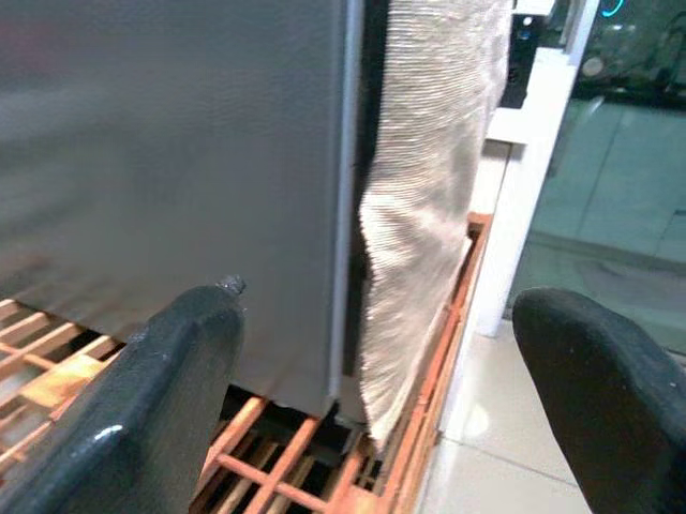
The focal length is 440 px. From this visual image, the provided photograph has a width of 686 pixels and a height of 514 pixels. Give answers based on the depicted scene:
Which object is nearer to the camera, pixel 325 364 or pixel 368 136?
pixel 368 136

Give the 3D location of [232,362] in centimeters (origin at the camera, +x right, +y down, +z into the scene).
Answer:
(-2.4, 2.2, 9.3)

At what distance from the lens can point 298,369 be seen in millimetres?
307

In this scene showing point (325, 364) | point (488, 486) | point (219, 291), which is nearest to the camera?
point (219, 291)

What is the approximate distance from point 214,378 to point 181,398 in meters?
0.016

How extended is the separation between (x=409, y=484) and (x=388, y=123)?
0.236 metres

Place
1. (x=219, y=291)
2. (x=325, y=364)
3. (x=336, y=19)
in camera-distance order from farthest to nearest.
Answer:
(x=325, y=364), (x=336, y=19), (x=219, y=291)

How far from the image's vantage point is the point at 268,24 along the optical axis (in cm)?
20.0

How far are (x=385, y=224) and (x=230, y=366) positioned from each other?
14.5 centimetres

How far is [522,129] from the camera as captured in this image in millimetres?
642

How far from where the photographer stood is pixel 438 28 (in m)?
0.191

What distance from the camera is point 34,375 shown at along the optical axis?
35.9 cm

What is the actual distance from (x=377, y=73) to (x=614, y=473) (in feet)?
0.578

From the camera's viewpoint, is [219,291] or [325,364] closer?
[219,291]

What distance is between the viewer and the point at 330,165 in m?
0.221

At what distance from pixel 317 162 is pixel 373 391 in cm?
14.4

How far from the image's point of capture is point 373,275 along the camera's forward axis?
0.754 feet

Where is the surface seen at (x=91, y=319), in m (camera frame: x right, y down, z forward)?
(-0.222, 0.051, 0.382)

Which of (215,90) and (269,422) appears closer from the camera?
(215,90)

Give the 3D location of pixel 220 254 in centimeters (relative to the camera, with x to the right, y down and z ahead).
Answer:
(-8.0, -0.4, 27.9)

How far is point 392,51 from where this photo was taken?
0.188 metres

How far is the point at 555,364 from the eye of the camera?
0.084 meters

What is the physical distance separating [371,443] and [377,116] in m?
0.226
